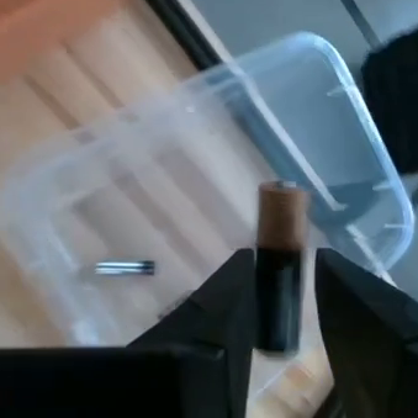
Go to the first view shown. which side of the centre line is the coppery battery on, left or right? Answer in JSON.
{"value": "right"}
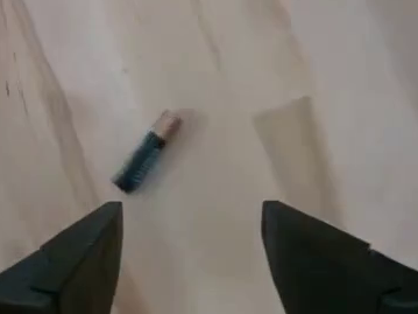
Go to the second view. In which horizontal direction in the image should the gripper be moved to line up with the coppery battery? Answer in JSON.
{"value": "left"}
